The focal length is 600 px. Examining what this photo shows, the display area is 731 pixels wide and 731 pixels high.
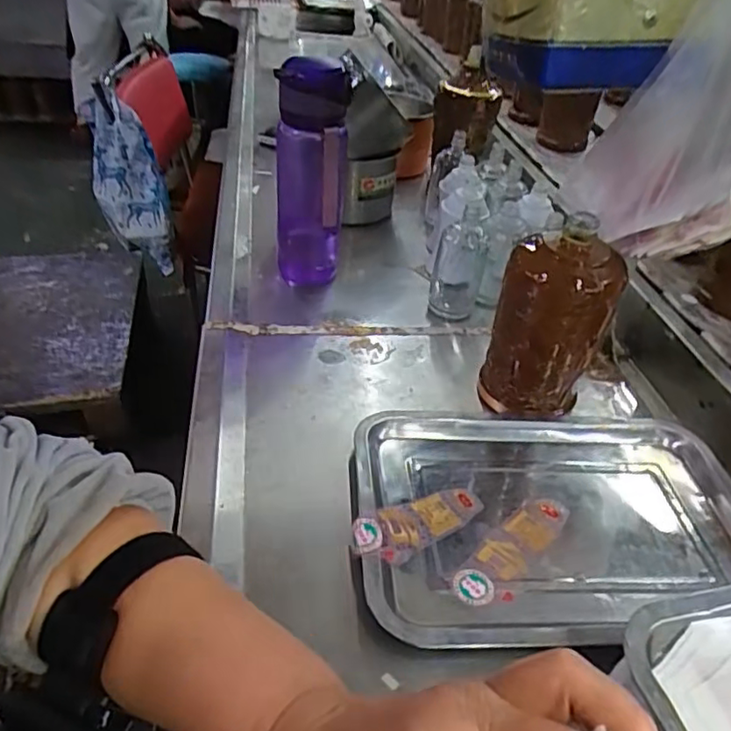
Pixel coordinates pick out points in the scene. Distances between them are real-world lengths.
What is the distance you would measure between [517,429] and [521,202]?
0.954 feet

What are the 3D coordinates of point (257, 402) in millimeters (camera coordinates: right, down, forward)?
(-94, 32, 521)

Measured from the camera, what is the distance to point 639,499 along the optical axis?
480 millimetres

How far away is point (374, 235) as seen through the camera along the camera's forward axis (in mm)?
813

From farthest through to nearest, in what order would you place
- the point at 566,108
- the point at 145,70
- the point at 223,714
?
the point at 145,70, the point at 566,108, the point at 223,714

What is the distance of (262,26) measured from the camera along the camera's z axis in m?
1.370

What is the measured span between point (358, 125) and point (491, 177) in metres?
0.176

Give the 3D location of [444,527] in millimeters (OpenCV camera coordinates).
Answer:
(59, 120, 442)

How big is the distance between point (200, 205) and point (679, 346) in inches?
42.39

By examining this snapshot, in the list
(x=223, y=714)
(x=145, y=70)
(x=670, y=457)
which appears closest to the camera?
(x=223, y=714)

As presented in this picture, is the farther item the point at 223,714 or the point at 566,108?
the point at 566,108

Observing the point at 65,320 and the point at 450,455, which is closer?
the point at 450,455

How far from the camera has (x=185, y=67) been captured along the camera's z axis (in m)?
1.867

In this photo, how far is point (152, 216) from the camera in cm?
105.1

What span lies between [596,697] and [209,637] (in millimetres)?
153

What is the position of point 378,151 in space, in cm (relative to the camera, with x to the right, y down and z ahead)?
(1.6, -27.1, 75.5)

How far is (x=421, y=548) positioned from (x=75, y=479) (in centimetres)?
23.3

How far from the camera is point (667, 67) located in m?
0.406

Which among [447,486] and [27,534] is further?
[447,486]

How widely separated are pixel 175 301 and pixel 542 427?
54.84 inches

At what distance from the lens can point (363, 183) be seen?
0.749m

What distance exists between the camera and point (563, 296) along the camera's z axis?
1.518ft

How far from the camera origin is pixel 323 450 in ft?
1.602
